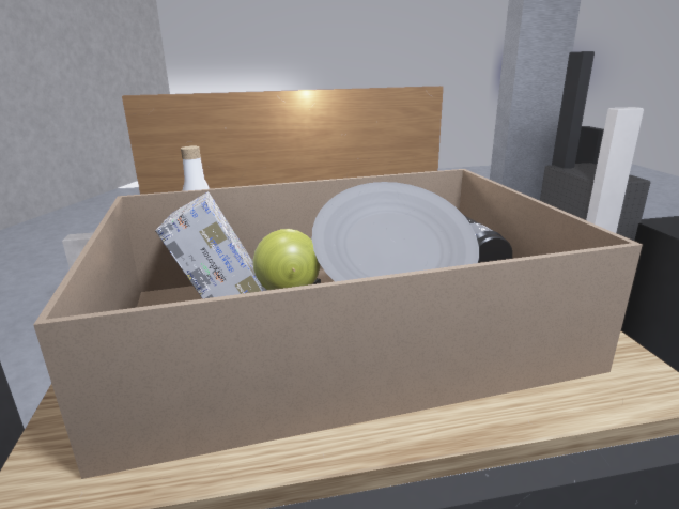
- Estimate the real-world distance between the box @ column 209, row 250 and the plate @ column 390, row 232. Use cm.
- 23.5 centimetres.
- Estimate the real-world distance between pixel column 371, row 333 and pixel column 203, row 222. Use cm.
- 22.5 centimetres.
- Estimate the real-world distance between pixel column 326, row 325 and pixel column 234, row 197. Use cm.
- 39.9 centimetres.
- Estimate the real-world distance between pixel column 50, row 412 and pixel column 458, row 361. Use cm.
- 46.2 centimetres.
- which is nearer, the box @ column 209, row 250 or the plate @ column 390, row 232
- The box.
